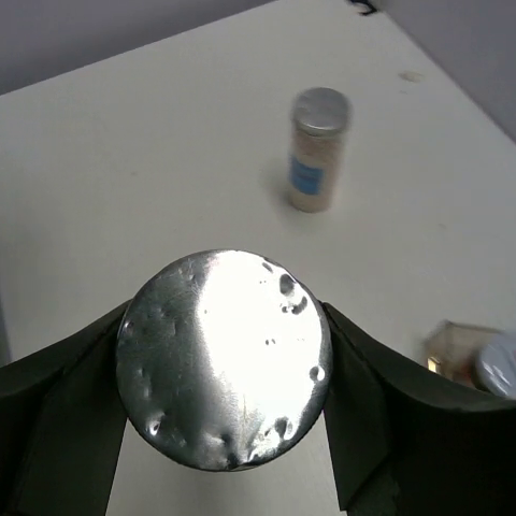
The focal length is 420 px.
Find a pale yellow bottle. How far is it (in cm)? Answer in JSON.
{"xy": [319, 108], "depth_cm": 41.7}
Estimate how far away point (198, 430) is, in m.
0.100
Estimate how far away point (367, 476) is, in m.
0.088
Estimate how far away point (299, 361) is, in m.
0.107
